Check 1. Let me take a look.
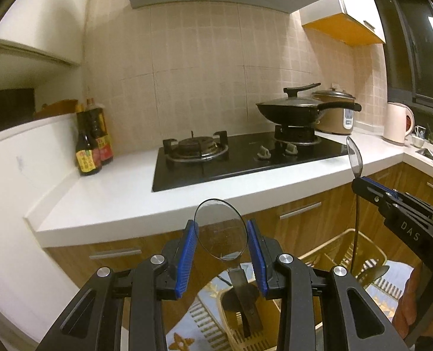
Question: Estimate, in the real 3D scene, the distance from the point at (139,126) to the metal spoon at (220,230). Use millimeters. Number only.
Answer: 804

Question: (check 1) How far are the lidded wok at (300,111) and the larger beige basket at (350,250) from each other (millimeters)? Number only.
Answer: 525

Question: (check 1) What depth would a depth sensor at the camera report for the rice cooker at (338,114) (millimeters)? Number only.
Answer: 758

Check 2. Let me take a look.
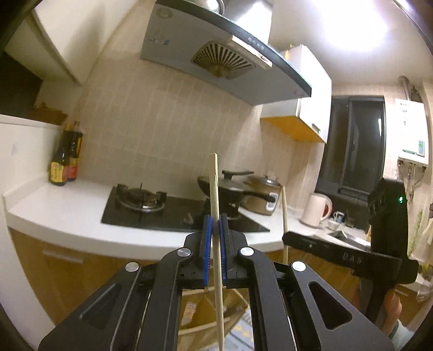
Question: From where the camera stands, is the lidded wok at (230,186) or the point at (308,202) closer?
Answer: lidded wok at (230,186)

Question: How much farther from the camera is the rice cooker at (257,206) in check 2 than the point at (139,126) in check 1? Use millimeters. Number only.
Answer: 281

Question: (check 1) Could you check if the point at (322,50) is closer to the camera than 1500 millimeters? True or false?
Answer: true

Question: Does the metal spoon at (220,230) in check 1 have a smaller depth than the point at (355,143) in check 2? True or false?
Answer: true

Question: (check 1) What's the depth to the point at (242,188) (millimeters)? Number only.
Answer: 380

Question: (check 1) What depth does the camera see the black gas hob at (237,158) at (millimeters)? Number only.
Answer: 535

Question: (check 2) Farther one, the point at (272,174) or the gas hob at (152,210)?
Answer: point at (272,174)

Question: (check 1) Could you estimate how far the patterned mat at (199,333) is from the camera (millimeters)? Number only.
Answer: 198

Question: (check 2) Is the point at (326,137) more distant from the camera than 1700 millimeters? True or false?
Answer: false

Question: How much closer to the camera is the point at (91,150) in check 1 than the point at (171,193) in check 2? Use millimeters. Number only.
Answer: 466

